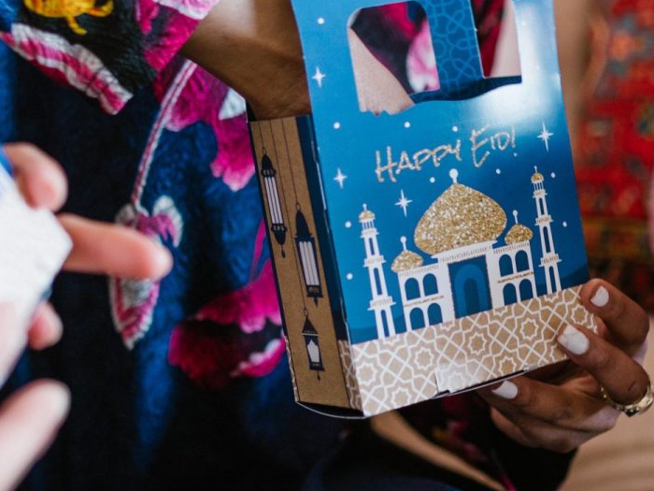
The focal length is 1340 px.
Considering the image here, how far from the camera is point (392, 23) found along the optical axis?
98 cm

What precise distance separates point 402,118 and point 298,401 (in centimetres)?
21

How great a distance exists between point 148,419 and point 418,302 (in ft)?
0.95

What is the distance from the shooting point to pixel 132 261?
23.6 inches

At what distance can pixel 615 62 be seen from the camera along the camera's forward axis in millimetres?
1438

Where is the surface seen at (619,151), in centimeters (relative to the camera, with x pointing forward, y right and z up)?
(142, 31, 10)

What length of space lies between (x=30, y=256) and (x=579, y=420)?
1.33 feet

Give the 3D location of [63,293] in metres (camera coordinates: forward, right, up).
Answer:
(0.93, -0.18, -0.03)

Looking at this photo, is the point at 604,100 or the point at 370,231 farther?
the point at 604,100

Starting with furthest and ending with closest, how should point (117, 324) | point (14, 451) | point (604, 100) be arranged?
point (604, 100) > point (117, 324) > point (14, 451)

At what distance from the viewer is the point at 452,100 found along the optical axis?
0.73m

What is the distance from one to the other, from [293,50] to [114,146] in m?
0.22

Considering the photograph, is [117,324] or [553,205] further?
[117,324]

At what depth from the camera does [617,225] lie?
1431mm

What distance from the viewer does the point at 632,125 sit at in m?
1.41

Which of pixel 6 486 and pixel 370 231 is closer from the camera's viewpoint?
pixel 6 486

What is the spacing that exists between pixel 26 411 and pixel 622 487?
31.9 inches

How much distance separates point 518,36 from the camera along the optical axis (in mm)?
738

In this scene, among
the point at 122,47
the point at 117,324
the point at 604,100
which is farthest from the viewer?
the point at 604,100

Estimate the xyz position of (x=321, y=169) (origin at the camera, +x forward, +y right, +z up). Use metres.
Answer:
(0.69, 0.00, 0.04)

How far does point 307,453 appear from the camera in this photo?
0.98 meters

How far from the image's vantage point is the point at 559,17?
153 cm

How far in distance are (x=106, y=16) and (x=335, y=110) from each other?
12 cm
